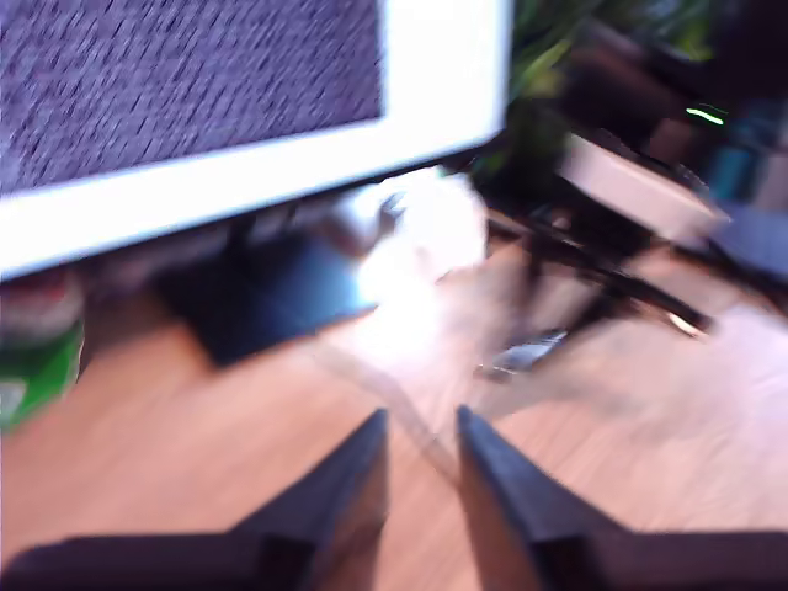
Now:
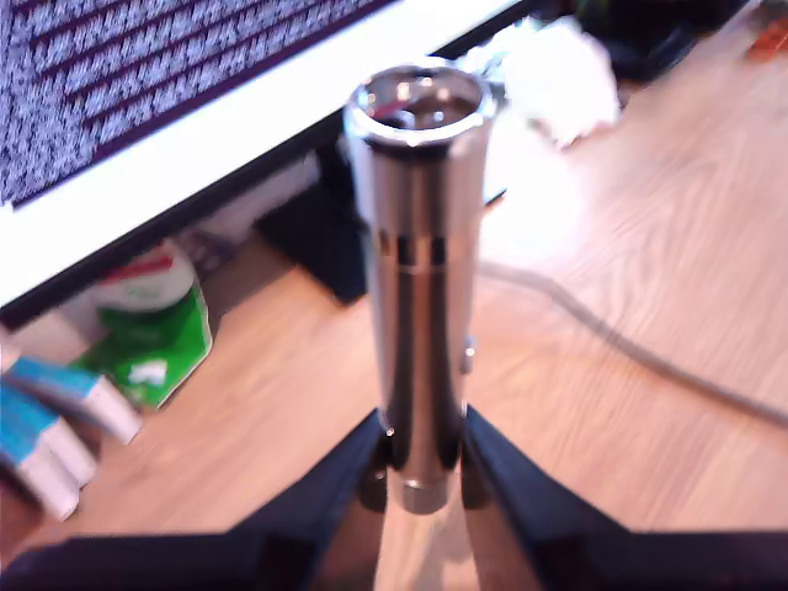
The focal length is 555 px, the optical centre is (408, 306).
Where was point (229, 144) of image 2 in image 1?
[152, 211]
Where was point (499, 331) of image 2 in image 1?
[345, 420]
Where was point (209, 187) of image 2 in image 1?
[122, 242]
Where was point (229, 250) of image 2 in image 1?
[121, 297]
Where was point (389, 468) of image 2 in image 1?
moved
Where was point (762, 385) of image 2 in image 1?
hidden
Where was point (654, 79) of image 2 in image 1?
[515, 243]
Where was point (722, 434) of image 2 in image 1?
hidden
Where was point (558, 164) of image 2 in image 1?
[426, 291]
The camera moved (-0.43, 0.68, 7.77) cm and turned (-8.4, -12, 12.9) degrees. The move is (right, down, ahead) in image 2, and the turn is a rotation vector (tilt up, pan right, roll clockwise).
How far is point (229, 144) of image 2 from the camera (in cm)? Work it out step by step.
Same point in image 1: (152, 211)
Lens distortion: small
Corrected for the turn = (152, 211) rotated by (8.4, 12, -12.9) degrees = (254, 180)
Parallax in y = 180 − 144 = 36 px
Pixels from centre = 180 − 306 = -126 px
Depth = (focal length × move down − pixels from centre × move ahead) / parallax = (555 × 0.68 − (-126) × 7.77) / 36 = (377.4 − (-979.02)) / 36 = 1356.42 / 36 = 37.7 cm
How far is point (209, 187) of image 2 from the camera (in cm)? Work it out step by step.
Same point in image 1: (122, 242)
Lens distortion: small
Corrected for the turn = (122, 242) rotated by (8.4, 12, -12.9) degrees = (237, 216)
Parallax in y = 216 − 187 = 29 px
Pixels from centre = 216 − 306 = -90 px
Depth = (focal length × move down − pixels from centre × move ahead) / parallax = (555 × 0.68 − (-90) × 7.77) / 29 = (377.4 − (-699.3)) / 29 = 1076.7 / 29 = 37.1 cm
